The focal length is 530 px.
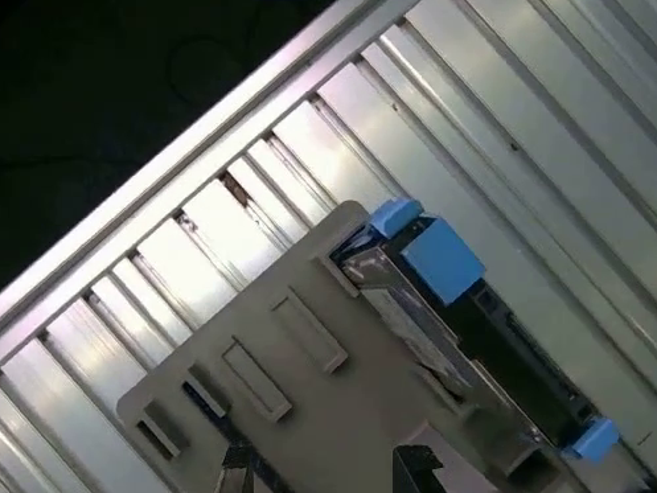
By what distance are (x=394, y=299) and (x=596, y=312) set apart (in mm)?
196

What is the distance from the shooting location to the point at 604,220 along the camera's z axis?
0.368 meters

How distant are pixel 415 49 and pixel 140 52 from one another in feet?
3.291

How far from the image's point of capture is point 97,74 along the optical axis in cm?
117.4

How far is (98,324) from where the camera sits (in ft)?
1.100

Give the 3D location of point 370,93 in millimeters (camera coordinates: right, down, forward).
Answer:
(28, -104, 362)

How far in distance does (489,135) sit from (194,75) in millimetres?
979

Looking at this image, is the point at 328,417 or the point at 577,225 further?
the point at 577,225

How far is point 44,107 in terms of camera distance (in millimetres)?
1161

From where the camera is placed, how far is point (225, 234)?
1.136 feet

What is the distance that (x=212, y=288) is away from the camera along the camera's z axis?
34.3 cm

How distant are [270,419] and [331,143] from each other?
0.185 m

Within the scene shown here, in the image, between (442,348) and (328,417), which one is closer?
(442,348)

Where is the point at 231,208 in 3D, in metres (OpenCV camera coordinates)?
(-0.064, -0.025, 0.348)

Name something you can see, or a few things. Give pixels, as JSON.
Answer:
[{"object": "disk", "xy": [421, 328]}]

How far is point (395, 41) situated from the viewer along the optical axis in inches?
14.37

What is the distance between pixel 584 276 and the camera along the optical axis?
36.5 centimetres

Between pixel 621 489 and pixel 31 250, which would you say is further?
pixel 31 250
